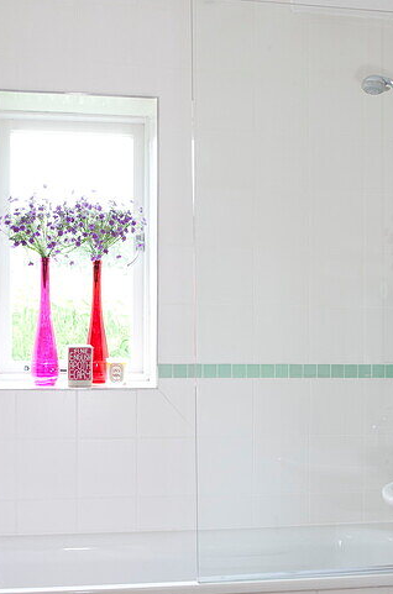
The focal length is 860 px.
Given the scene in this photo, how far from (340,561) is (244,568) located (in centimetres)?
27

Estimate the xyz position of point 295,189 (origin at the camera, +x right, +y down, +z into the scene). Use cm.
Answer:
(27, -29, 238)

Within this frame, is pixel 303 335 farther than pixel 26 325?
No

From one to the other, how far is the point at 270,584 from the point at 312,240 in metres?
0.94

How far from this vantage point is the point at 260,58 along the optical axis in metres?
2.41

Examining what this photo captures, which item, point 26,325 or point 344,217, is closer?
point 344,217

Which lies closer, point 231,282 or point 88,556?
point 231,282

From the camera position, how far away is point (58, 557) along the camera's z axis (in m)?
2.95

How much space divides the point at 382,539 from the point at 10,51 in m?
2.10

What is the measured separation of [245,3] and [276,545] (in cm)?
148

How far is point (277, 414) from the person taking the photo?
232cm

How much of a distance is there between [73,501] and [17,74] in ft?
5.05

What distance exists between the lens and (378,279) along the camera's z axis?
239 centimetres

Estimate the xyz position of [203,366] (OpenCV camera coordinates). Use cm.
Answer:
(2, 19, 229)

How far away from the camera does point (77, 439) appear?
10.1ft

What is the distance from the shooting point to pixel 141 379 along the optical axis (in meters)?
3.30

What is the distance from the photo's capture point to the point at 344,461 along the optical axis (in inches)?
92.3

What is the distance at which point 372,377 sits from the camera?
236cm

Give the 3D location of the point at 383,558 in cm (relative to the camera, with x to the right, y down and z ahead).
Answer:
(52, 73, 232)

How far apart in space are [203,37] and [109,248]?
1.05 metres

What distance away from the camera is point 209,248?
7.75 feet
